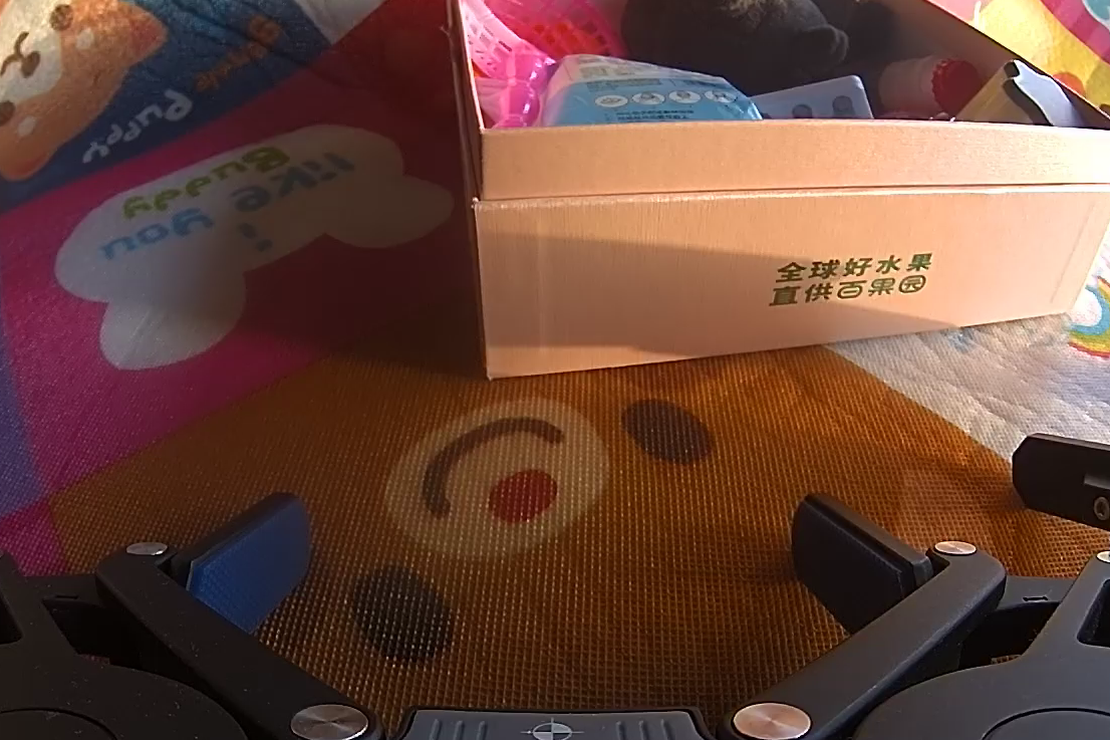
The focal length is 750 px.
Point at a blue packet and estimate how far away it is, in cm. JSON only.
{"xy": [642, 102], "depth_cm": 20.1}
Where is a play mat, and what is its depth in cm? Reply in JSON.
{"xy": [146, 223], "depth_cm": 26.3}
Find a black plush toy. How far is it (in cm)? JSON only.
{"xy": [735, 11], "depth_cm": 26.5}
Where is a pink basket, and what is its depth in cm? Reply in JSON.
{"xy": [522, 7], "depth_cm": 29.9}
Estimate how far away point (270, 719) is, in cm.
6.1
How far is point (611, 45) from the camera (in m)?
0.305
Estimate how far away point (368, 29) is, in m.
0.352
